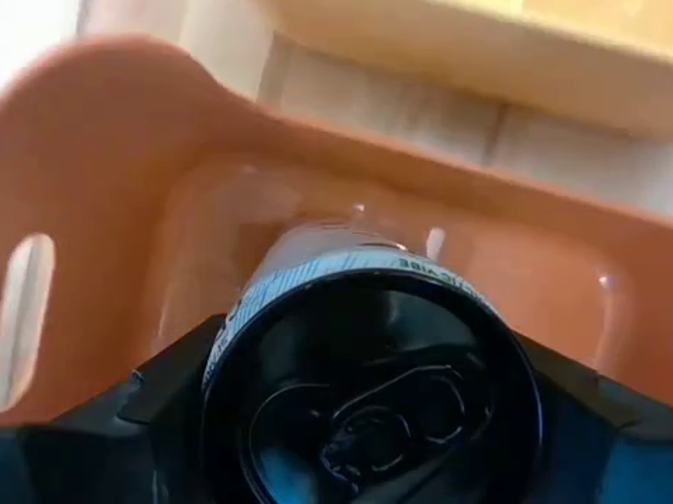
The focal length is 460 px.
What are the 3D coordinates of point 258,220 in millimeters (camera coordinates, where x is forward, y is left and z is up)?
(222, 38, 15)

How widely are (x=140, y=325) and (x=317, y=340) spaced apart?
0.17 metres

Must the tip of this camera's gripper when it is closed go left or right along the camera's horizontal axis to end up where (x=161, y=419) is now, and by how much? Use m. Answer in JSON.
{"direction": "left", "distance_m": 0.026}

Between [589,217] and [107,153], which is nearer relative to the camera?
[107,153]

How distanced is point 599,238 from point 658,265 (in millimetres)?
25

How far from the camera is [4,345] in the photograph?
0.751 feet

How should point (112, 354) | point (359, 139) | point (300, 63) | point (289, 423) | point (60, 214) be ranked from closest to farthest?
point (289, 423) → point (60, 214) → point (359, 139) → point (112, 354) → point (300, 63)

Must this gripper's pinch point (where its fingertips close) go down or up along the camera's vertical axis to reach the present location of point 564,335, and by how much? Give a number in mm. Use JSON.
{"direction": "down", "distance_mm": 22}

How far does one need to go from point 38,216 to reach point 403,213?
152mm

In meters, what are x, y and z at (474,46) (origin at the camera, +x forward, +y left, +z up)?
(0.139, -0.041, 0.062)

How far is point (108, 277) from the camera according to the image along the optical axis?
178mm

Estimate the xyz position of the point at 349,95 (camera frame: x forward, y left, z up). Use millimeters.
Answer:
(220, -6, 75)

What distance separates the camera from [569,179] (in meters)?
0.23

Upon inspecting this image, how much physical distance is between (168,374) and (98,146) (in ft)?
0.33

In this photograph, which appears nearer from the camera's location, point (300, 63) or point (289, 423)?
point (289, 423)

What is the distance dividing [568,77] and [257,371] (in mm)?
138

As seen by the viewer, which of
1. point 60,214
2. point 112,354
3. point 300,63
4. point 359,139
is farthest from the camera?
point 300,63

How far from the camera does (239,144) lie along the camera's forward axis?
20.2cm

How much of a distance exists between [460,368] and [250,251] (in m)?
0.17

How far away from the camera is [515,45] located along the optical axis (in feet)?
0.41

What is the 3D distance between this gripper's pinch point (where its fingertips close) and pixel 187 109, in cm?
9.6

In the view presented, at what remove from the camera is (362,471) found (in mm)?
67

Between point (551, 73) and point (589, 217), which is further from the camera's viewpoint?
point (589, 217)

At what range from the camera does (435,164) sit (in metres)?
0.18

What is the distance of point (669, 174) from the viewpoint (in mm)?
230

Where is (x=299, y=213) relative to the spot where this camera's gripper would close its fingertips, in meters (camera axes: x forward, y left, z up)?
(0.111, 0.022, 0.039)

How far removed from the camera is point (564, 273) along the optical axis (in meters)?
0.23
